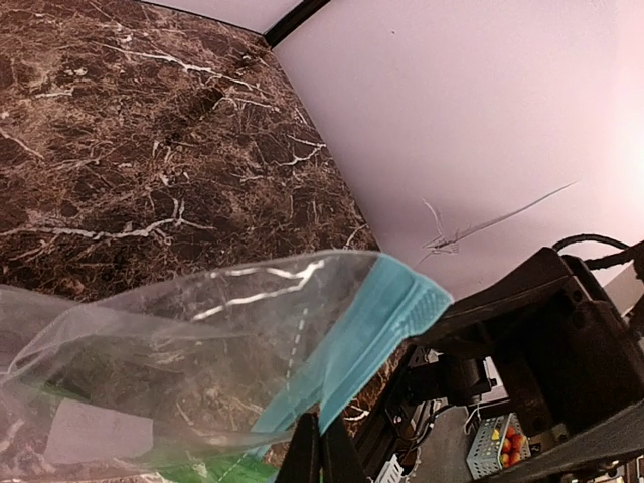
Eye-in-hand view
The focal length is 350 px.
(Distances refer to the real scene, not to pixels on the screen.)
Distance between pixel <426, 105> and pixel <71, 292> please
Reply in plain English.
Pixel <71, 292> lies at a distance from pixel <426, 105> of about 64.5 cm.

the depth at pixel <83, 193>? Reply in plain English.
Pixel <83, 193> is at a depth of 25.8 cm.

Checking: how far is pixel <71, 292> from my camera right now? Reply in plain English.
The depth of pixel <71, 292> is 22.3 cm.

From the camera's point of view, how much farther is pixel <426, 105> than pixel <429, 304>? Reply in plain English.
Pixel <426, 105> sits deeper in the scene than pixel <429, 304>, by 49.1 cm.

Give me the range from the camera to pixel <608, 184>. Reply in plain English.
The camera depth at pixel <608, 184> is 46.8 cm.

